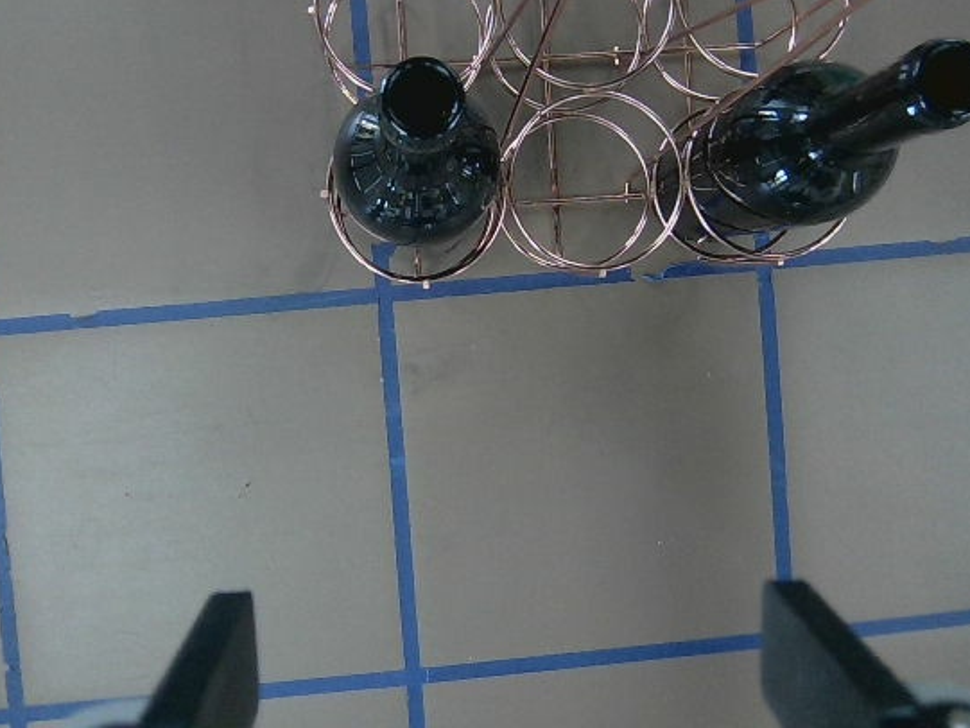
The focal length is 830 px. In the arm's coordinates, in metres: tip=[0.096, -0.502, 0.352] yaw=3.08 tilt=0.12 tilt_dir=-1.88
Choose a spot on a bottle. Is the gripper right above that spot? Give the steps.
Bottle: pixel (415, 149)
Going straight down, the gripper lands at: (446, 408)
Error right in the picture: about -0.016 m
Error up in the picture: about 0.108 m
Picture right, in the arm's axes = (cos(yaw), sin(yaw)) = (cos(3.08), sin(3.08)) = (-0.998, 0.062)
Picture up, in the arm's axes = (-sin(yaw), cos(yaw)) = (-0.062, -0.998)
Move = error right * picture right + error up * picture up = -0.016 * (-0.998, 0.062) + 0.108 * (-0.062, -0.998) = (0.009, -0.109) m
Target = tip + move = (0.096, -0.502) + (0.009, -0.109) = (0.105, -0.611) m
Distance to move = sqrt(0.009^2 + (-0.109)^2) = 0.109 m
Lined up (within 0.02 m)? 0.109 >= 0.02, so no
